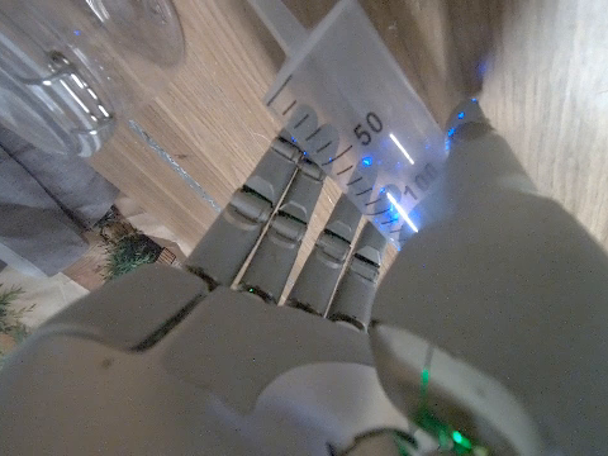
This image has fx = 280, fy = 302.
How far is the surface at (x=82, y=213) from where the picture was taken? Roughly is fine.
48 cm
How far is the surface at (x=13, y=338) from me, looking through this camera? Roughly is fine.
42 cm
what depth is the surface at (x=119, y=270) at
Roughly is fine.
51 cm
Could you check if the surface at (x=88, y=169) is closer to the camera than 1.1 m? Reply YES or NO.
YES
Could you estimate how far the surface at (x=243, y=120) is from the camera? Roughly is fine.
21 cm
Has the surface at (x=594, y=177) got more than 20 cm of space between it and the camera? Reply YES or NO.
NO
